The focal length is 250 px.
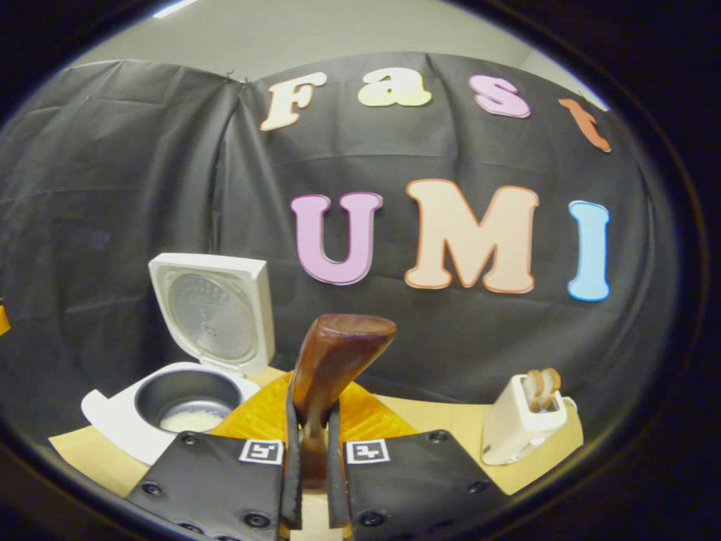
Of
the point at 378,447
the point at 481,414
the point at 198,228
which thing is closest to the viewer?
the point at 378,447

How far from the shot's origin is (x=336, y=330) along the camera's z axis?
7.6cm

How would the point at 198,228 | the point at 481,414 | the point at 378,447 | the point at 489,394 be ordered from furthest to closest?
the point at 198,228 > the point at 489,394 > the point at 481,414 > the point at 378,447

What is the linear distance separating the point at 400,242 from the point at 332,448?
2.103ft

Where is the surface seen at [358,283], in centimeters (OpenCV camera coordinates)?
(-0.5, 4.4, 72.5)

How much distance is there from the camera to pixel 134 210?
1.815 feet

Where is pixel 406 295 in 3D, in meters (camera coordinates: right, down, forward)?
(0.134, 0.080, 0.684)

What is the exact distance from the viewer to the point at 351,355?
0.251ft

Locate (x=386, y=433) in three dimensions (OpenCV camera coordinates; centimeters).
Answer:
(1.5, 7.6, 8.0)

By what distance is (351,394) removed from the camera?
11.1 cm

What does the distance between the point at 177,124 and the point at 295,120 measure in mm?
577

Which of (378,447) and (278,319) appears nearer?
(378,447)

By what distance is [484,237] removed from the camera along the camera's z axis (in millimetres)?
601

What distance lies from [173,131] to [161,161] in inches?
7.45

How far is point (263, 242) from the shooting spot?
2.561 ft

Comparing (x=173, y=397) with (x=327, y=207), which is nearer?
(x=173, y=397)

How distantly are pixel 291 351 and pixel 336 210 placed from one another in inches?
22.99

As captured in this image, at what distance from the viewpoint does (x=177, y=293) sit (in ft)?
1.068

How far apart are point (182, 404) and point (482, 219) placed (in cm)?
91.7

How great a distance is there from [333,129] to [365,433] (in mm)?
835

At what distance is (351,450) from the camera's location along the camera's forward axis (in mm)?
62

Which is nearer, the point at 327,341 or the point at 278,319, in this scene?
the point at 327,341

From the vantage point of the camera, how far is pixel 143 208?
591 millimetres
